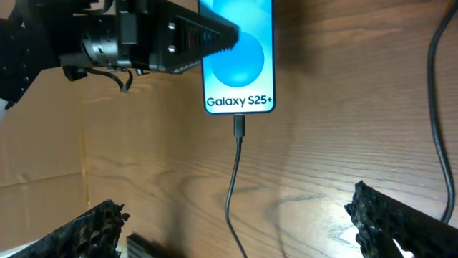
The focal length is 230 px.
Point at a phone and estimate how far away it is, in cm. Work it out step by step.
Pixel: (239, 68)
Endpoints: (204, 57), (273, 55)
Apparent size = sqrt((273 - 204)^2 + (57 - 55)^2) = 69 px
True size: about 6.8 cm
Depth = focal length * true size / apparent size = 230 * 6.8 / 69 = 22.7 cm
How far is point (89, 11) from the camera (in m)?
0.241
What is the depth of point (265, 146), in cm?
33.6
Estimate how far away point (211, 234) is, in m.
0.428
